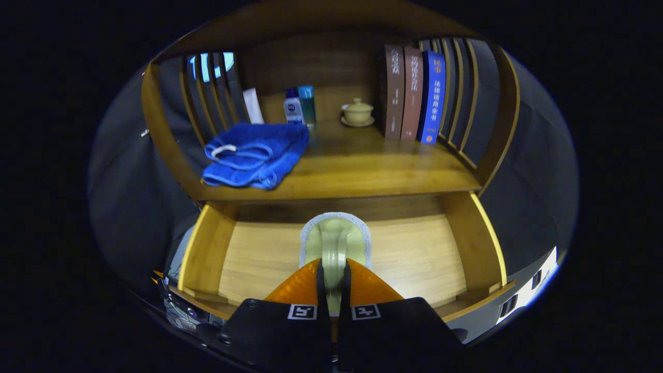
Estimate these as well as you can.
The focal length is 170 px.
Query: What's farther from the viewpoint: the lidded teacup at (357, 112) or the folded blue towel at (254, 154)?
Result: the lidded teacup
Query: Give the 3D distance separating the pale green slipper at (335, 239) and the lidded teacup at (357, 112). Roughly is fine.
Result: 343 mm
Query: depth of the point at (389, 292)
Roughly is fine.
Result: 79 mm
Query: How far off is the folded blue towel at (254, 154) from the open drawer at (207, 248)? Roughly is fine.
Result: 217 mm
